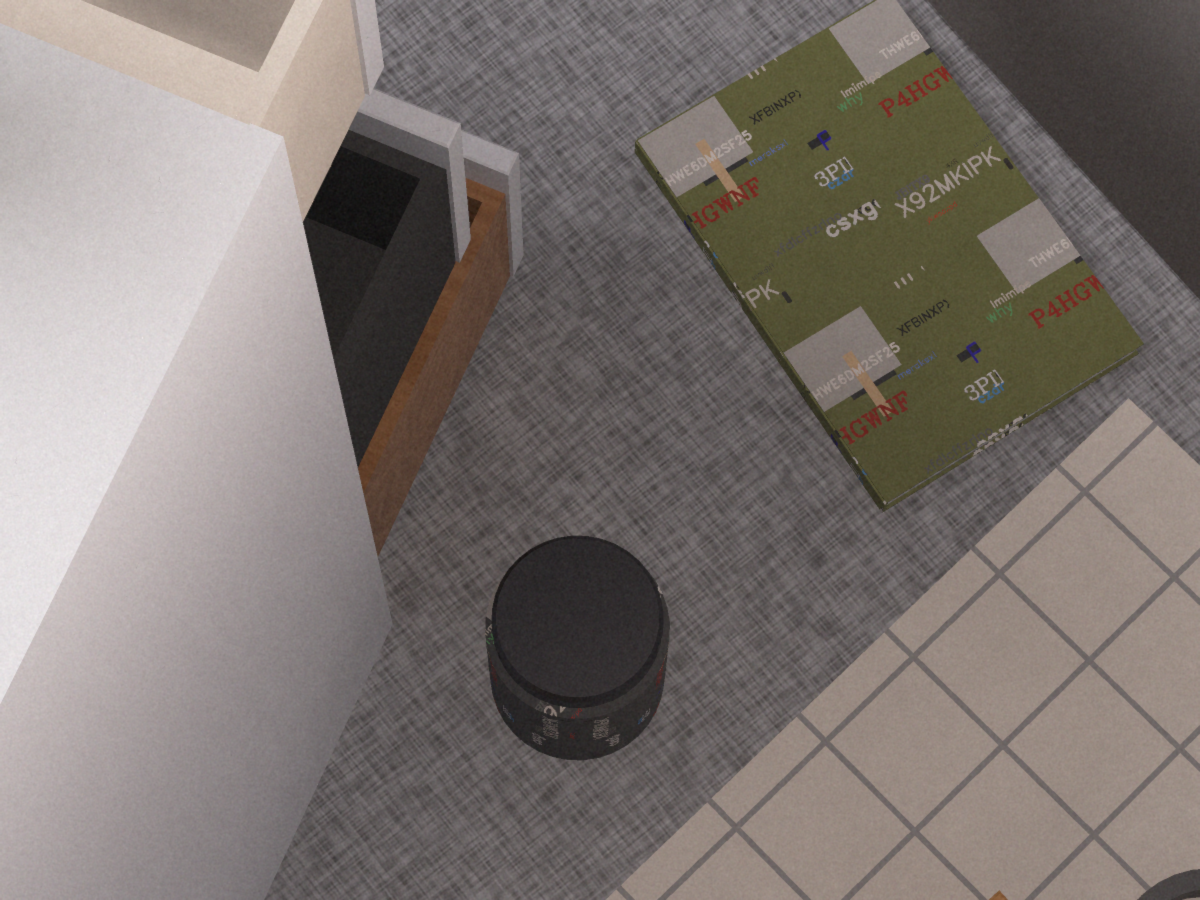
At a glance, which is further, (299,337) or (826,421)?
(826,421)

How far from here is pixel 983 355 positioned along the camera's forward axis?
156.5 cm

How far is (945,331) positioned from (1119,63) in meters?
0.57

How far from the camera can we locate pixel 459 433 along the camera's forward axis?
1.57m

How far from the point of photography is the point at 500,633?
4.651ft

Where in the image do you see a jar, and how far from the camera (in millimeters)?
(577,647), 1416 millimeters

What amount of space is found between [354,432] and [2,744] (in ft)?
1.44

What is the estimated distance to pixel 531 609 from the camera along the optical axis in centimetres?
142.1

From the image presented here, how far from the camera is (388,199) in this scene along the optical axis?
135.9 centimetres

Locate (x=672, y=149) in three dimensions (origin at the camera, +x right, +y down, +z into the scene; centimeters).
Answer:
(3.6, -14.9, 159.5)

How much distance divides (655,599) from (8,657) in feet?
1.78

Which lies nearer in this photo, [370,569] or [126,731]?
[126,731]

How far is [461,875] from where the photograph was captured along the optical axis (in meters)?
1.50

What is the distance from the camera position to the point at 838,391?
1.56m

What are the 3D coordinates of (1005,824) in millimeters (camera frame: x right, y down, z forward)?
(191, 176, 1512)

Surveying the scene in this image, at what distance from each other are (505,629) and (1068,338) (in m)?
0.34

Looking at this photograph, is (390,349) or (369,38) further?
(390,349)

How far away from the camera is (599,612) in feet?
4.66
